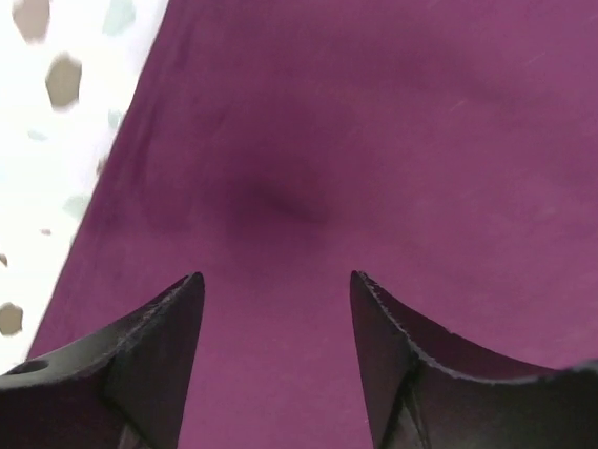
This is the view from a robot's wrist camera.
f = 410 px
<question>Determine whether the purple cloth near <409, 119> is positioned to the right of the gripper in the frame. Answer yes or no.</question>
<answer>Yes</answer>
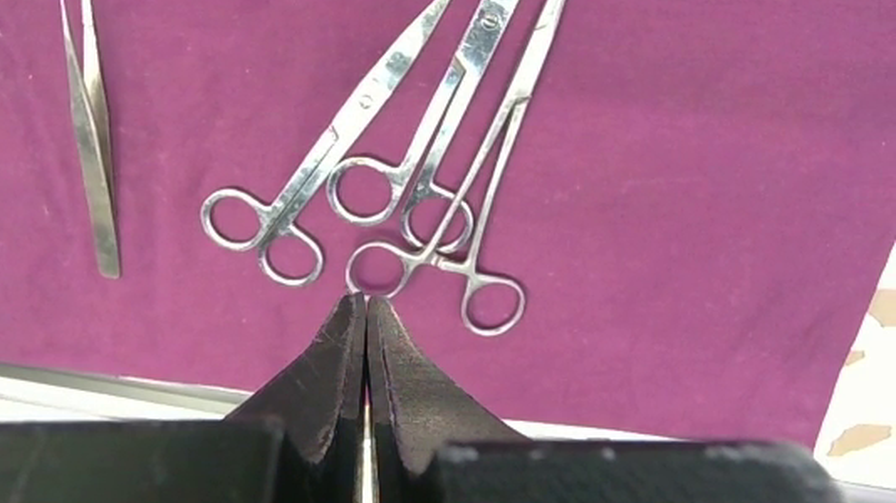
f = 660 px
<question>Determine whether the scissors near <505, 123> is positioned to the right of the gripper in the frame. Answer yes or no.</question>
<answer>Yes</answer>
